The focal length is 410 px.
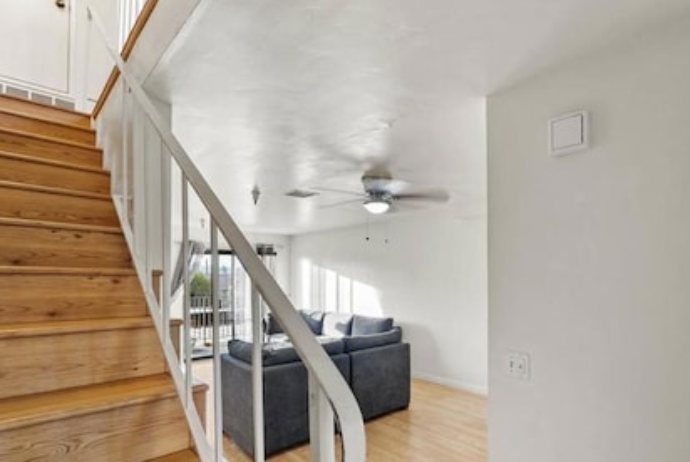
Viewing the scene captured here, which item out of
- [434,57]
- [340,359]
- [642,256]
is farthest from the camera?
[340,359]

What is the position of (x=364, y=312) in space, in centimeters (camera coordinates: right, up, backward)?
(38, -140, -681)

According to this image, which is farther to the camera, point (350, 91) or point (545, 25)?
point (350, 91)

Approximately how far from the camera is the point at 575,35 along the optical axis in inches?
53.4

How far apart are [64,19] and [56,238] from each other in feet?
10.6

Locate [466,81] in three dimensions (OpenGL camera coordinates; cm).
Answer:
(51, 60, -170)

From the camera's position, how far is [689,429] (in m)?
1.10

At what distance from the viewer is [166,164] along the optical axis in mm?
1644

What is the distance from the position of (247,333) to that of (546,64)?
7060 millimetres

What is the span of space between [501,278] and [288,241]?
7.18 m

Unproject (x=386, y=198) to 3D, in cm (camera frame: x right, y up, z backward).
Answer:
(39, 26, -358)

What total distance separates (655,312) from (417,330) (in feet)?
15.5

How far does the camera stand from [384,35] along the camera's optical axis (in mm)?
1444

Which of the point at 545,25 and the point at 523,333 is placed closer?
the point at 545,25

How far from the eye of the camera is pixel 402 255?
616cm

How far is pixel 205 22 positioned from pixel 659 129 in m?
1.54

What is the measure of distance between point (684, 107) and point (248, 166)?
2.66 metres

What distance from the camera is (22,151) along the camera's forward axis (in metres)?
2.61

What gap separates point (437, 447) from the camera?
10.5 feet

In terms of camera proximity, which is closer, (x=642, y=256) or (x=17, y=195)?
(x=642, y=256)

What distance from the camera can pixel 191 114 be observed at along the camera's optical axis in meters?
2.28

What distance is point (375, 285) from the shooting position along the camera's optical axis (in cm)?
660

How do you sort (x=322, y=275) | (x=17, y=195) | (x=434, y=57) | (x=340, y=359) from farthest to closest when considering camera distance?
1. (x=322, y=275)
2. (x=340, y=359)
3. (x=17, y=195)
4. (x=434, y=57)
